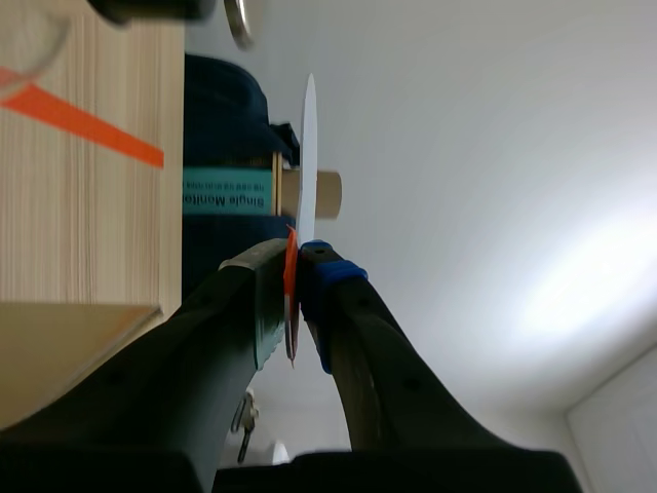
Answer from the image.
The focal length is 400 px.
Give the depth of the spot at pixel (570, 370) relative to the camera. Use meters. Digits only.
1.839

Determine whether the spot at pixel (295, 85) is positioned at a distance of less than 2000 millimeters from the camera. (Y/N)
Y

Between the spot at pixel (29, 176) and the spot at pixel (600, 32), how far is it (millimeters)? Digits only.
1014

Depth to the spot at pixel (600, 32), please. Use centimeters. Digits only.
81.7

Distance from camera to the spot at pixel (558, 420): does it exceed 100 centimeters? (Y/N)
Y

